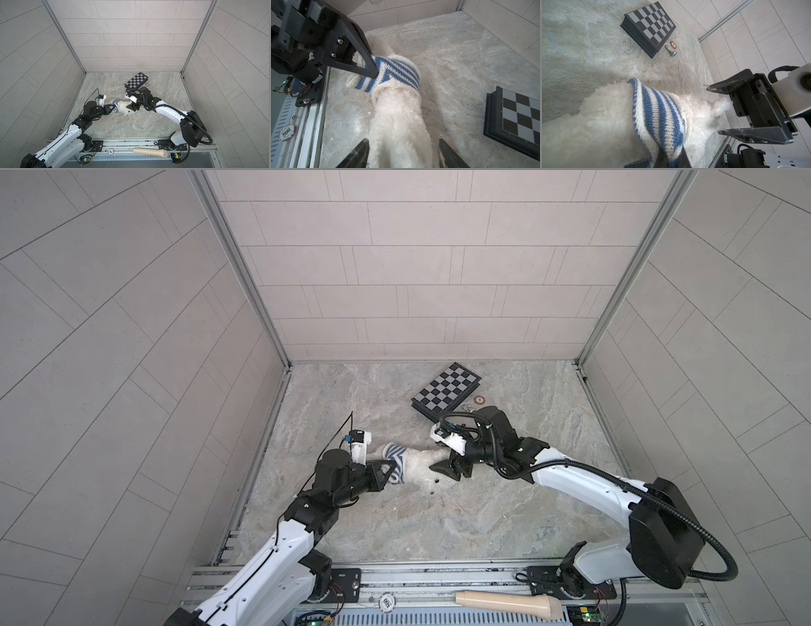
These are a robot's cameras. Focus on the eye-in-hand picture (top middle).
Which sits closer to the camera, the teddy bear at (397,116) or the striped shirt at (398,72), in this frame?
When the teddy bear at (397,116) and the striped shirt at (398,72) are compared by distance to the camera, the closer is the teddy bear.
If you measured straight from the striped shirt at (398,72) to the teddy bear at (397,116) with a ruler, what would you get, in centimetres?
Going straight from the striped shirt at (398,72) to the teddy bear at (397,116) covers 5.9 centimetres.
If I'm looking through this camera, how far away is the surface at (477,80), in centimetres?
From where the picture was taken, the surface at (477,80) is about 31.4 centimetres away.
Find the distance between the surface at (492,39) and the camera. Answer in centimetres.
The distance between the lens and the surface at (492,39) is 41.0 centimetres.
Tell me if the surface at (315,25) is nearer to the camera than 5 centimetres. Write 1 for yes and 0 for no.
0
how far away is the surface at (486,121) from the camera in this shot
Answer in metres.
The surface at (486,121) appears at a camera distance of 0.245 metres.
